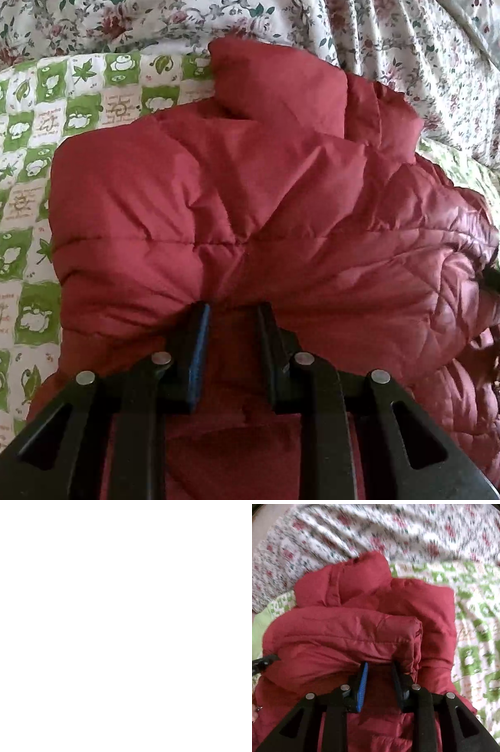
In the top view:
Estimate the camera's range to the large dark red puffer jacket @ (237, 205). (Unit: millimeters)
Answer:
Close to 117 mm.
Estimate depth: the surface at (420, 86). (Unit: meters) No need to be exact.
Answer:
Close to 0.27 m.
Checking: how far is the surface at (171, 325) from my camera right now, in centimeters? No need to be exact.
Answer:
Maybe 10 cm.
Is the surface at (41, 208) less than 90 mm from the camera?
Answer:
no
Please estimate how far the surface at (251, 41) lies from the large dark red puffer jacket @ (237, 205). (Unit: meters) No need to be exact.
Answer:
The distance is about 0.17 m.
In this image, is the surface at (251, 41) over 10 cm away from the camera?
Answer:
yes
